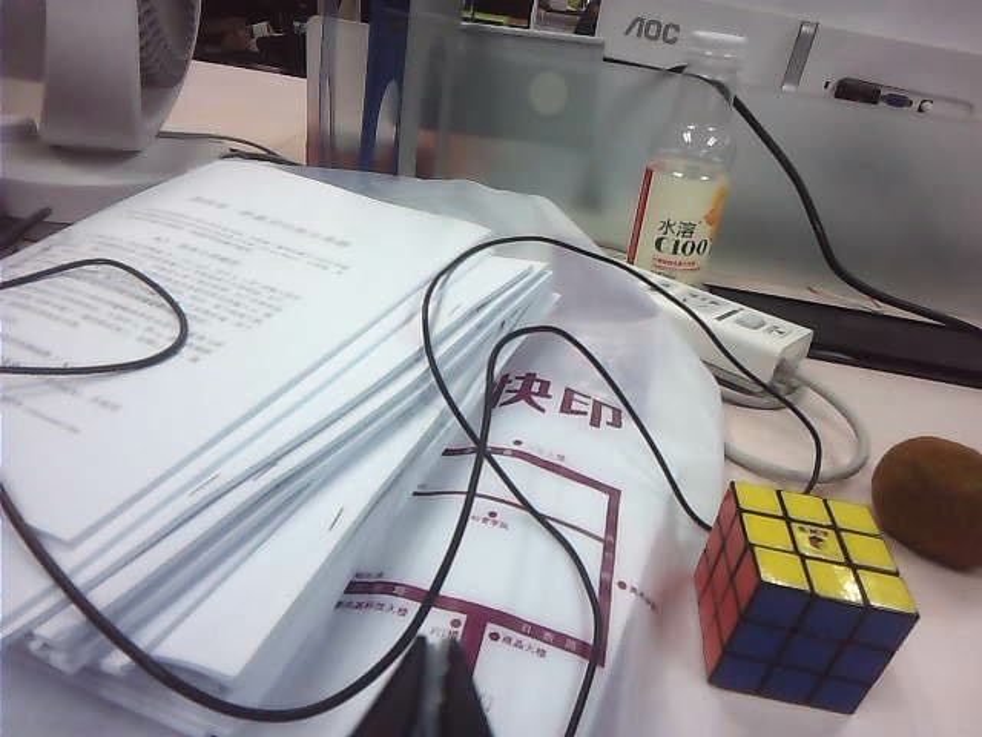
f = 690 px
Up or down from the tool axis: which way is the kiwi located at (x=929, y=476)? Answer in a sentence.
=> To aim directly at the kiwi located at (x=929, y=476), the end effector must shift, in its own frame, down.
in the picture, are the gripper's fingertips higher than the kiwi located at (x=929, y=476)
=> No.
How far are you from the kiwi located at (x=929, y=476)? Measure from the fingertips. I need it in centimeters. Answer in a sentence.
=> The kiwi located at (x=929, y=476) sits 32.0 cm from the gripper's fingertips.
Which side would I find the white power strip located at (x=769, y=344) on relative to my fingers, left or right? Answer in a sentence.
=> Horizontally, the white power strip located at (x=769, y=344) is offset from the gripper to the right.
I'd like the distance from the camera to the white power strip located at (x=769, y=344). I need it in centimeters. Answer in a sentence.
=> The camera depth at the white power strip located at (x=769, y=344) is 43.4 cm.
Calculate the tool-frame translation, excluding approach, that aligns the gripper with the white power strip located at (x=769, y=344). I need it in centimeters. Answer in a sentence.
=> To line the gripper up with the white power strip located at (x=769, y=344) in its own frame, it should move 17.1 cm to the right and 11.7 cm down.
